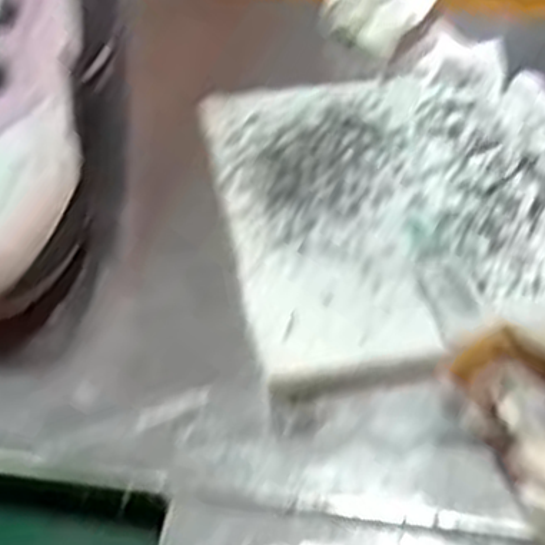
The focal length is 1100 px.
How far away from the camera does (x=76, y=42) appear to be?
477 millimetres

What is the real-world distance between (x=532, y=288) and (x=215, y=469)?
141 mm

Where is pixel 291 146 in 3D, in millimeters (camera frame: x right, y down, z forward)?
(9, -55, 482)

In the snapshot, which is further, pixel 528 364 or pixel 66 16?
pixel 66 16

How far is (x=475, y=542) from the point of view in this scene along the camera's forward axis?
373mm

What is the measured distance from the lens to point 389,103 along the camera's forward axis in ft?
1.625

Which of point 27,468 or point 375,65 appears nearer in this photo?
point 27,468

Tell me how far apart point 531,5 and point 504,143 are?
1.961ft

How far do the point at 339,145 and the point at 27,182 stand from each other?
13.4cm

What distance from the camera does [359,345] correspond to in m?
0.409

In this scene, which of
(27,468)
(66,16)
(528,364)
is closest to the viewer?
(528,364)

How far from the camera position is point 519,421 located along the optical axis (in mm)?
356

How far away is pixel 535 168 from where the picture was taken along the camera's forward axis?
462 mm

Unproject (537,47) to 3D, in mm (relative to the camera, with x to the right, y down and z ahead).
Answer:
(124, -105, 505)

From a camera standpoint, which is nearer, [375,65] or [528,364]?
[528,364]

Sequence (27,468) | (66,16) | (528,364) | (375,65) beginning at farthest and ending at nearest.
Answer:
(375,65) → (66,16) → (27,468) → (528,364)

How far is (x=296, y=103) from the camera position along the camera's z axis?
49.7 centimetres

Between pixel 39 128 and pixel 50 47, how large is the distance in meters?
0.040

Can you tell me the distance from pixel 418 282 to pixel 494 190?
0.062 metres

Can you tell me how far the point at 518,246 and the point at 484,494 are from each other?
0.108 m

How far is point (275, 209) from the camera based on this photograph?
1.507ft

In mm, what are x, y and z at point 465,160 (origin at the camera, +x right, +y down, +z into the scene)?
(83, -48, 467)

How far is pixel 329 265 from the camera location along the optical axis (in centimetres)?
43.7
